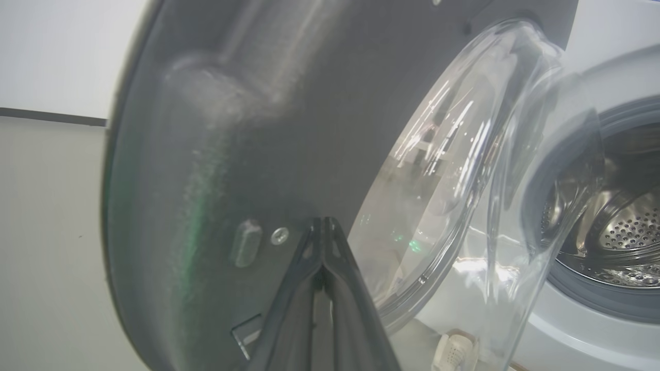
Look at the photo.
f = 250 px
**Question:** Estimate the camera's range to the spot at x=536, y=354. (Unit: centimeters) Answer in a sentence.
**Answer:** The depth of the spot at x=536, y=354 is 42.5 centimeters.

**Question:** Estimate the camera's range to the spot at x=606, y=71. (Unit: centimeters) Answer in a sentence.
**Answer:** The depth of the spot at x=606, y=71 is 30.2 centimeters.

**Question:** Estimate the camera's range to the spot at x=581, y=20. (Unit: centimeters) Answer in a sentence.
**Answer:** The depth of the spot at x=581, y=20 is 29.8 centimeters.

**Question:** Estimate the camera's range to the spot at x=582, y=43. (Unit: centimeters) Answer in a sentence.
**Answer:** The depth of the spot at x=582, y=43 is 30.7 centimeters.

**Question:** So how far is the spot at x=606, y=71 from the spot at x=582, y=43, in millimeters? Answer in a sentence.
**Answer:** The straight-line distance between the spot at x=606, y=71 and the spot at x=582, y=43 is 46 millimeters.

